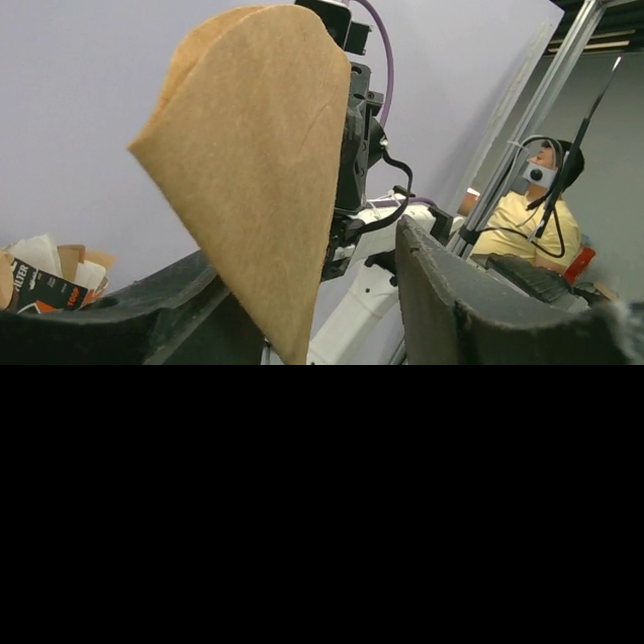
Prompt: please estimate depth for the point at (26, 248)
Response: Around 603 mm

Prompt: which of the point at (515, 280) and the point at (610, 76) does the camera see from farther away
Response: The point at (610, 76)

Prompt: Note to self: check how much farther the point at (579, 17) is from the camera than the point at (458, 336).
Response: Around 724 mm

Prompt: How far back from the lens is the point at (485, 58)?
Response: Around 897 mm

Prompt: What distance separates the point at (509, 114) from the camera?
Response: Around 932 mm

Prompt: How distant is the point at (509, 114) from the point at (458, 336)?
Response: Around 970 mm

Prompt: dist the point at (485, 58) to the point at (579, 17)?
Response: Around 186 mm

